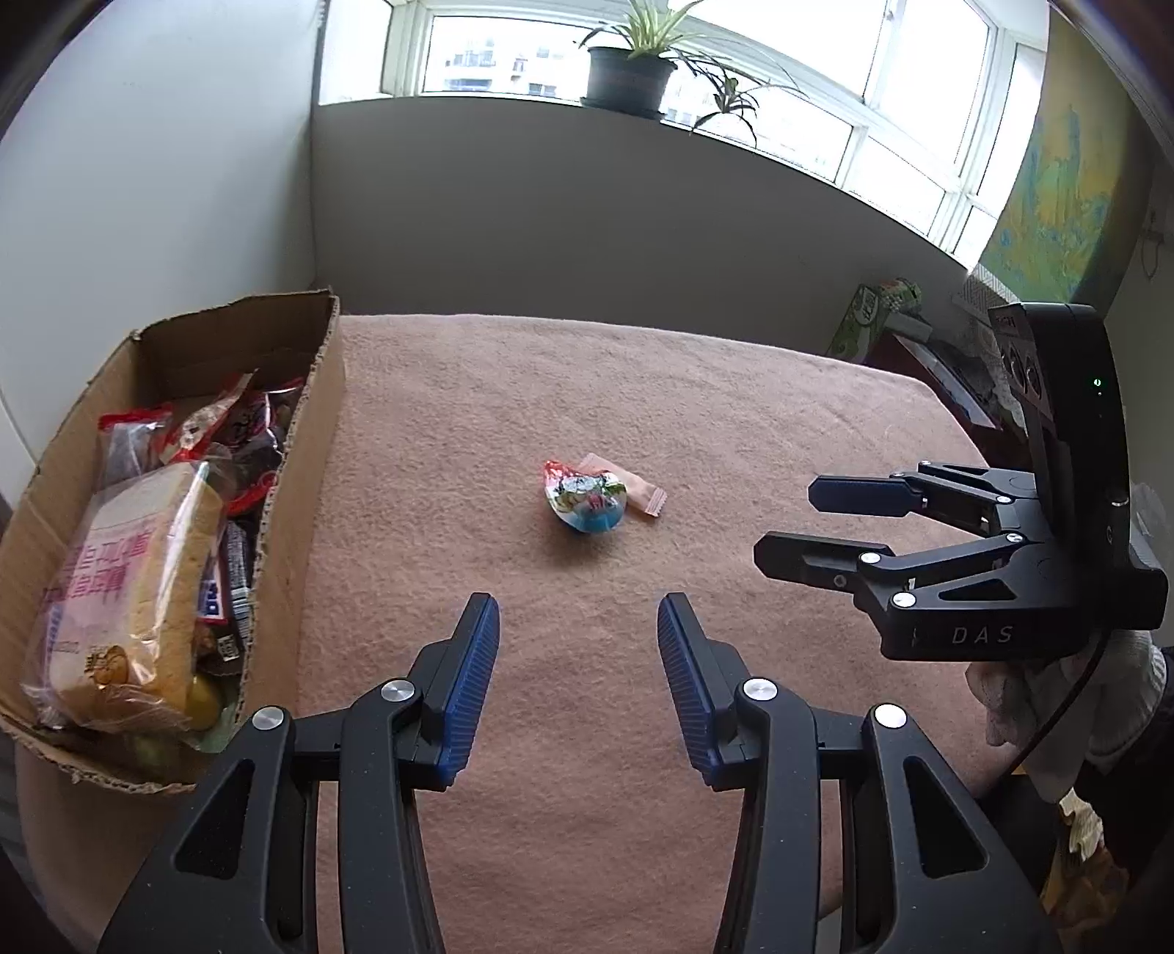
> The round jelly cup less wide than 0.8 inches?
No.
> Work out how far the pink cloth at x=661, y=412 is from the cardboard box at x=294, y=514. A rough figure will do.
Around 9 inches.
> Say the depth of the small pink candy wrapper. A rough figure will do.
I'd say 9 inches.
> how far is the round jelly cup at x=588, y=501 from the green carton at x=877, y=316 in real life
A rough figure will do.
About 37 inches.
